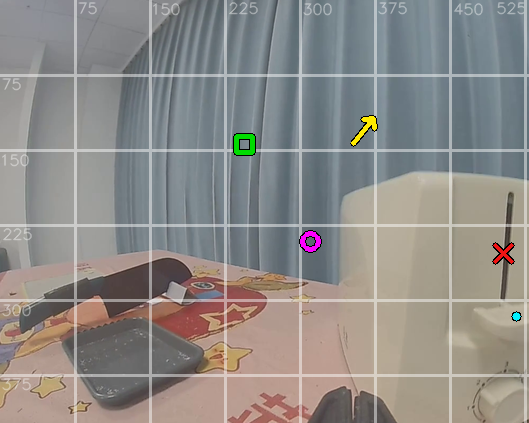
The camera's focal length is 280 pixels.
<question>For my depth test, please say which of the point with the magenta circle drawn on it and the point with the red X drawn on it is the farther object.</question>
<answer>point with the magenta circle drawn on it</answer>
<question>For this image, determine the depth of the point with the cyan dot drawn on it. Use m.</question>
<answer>0.084</answer>
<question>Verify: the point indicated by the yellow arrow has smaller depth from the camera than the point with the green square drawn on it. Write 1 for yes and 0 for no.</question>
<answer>1</answer>
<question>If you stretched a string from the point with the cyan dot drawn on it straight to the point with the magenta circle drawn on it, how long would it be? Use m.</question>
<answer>1.111</answer>
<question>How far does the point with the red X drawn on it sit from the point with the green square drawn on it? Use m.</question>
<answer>1.474</answer>
